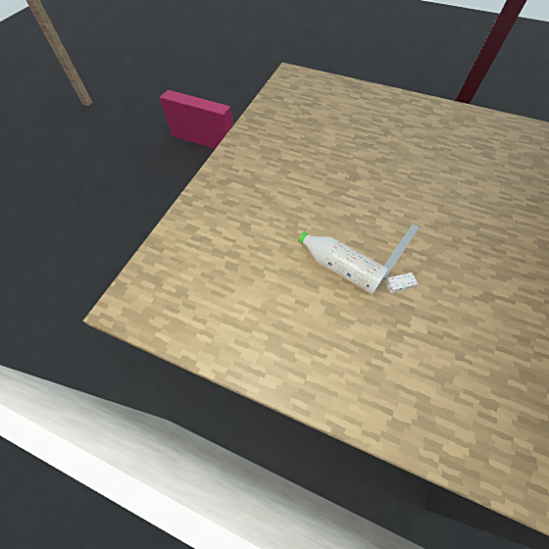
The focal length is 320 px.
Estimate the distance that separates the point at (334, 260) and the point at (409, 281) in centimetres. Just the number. 18.6
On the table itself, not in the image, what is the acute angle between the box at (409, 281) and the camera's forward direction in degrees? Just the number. 76
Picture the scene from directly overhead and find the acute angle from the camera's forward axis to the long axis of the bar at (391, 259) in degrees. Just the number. 37
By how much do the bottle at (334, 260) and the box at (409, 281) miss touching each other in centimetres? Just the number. 0.8
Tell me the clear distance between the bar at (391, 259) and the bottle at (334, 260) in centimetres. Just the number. 1.3
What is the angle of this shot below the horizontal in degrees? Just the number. 60
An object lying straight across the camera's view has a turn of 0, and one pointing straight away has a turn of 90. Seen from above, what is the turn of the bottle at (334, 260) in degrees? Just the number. 36
